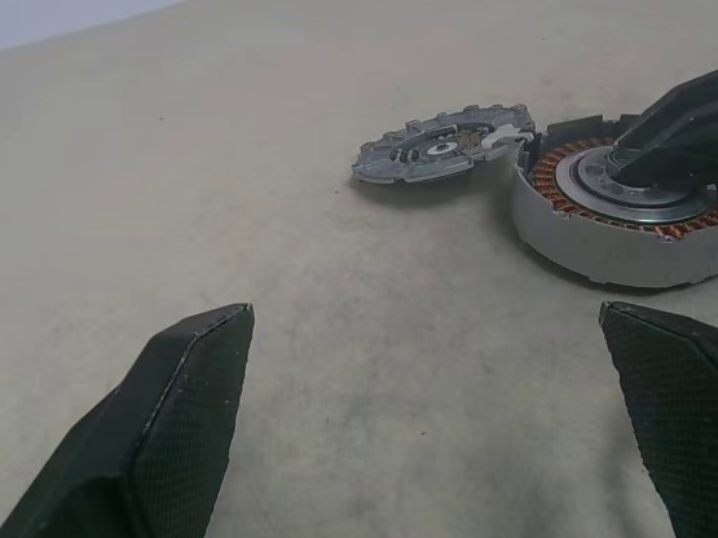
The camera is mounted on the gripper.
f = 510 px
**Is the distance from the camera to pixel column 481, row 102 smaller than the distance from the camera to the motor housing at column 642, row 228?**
no

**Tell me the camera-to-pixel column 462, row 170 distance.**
~7.4 inches

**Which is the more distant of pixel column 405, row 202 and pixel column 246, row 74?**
pixel column 246, row 74

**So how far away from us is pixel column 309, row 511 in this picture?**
~4.3 inches

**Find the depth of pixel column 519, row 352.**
~5.6 inches

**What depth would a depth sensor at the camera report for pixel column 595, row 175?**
~6.5 inches

